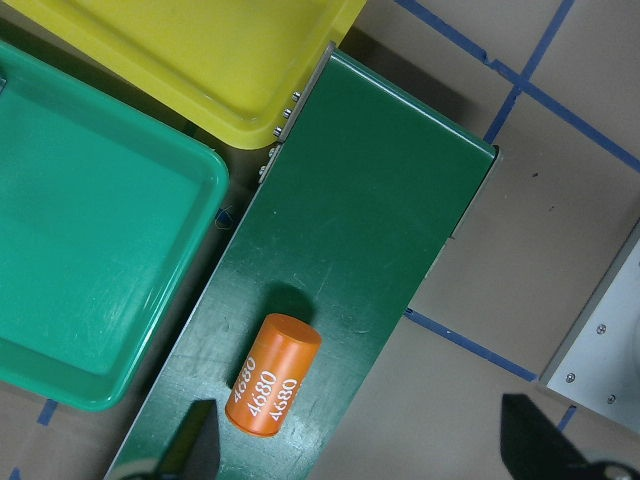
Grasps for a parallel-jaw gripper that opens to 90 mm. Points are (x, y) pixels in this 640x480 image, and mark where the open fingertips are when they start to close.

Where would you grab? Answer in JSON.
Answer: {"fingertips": [[230, 357], [310, 386]]}

